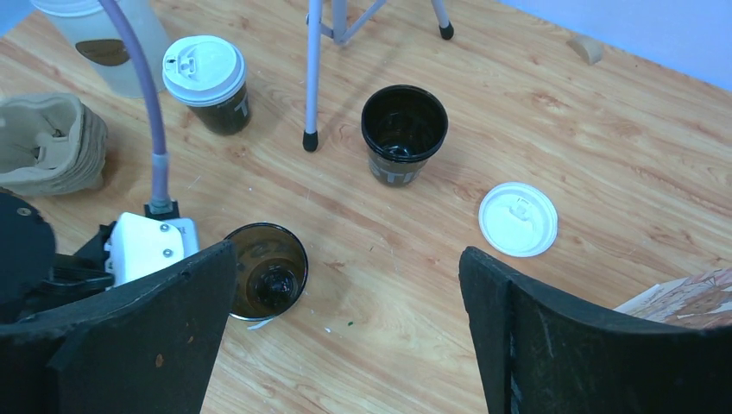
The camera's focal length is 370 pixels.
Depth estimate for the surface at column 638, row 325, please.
2.6 in
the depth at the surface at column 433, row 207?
18.1 in
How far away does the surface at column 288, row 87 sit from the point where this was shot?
20.4 in
